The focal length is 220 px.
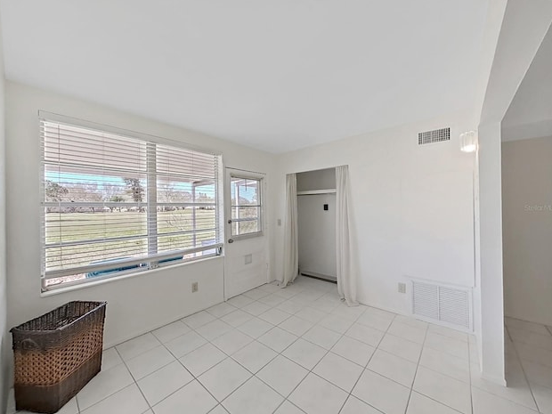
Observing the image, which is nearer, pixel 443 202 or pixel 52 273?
pixel 52 273

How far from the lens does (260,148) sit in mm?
3689

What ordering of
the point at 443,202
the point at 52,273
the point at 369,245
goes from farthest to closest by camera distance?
the point at 369,245 → the point at 443,202 → the point at 52,273

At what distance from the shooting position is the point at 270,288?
146 inches

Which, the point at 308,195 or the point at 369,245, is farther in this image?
the point at 308,195

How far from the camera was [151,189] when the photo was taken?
2491mm

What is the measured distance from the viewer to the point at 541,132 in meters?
2.45

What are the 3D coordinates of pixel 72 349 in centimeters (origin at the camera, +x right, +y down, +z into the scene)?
(-148, 104, 156)

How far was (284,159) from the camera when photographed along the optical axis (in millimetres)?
3962

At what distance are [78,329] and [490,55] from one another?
314 centimetres

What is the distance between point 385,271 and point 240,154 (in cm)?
269

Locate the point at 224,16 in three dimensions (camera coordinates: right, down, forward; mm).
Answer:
(-280, -1036, 1183)

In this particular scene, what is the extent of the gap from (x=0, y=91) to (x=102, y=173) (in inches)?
34.4

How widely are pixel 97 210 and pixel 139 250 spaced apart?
1.91ft

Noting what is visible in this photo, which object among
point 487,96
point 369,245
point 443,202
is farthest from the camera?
point 369,245

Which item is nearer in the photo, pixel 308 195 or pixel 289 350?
pixel 289 350

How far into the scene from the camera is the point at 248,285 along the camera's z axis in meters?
3.58

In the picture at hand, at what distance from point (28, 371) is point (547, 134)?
517 cm

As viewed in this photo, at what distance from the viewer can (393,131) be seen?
2796 mm

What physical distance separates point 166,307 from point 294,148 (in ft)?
9.67

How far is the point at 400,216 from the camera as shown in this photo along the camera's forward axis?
2.76m

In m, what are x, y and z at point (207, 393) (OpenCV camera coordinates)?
(-0.51, 1.38, 1.61)

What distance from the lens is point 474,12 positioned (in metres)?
1.17
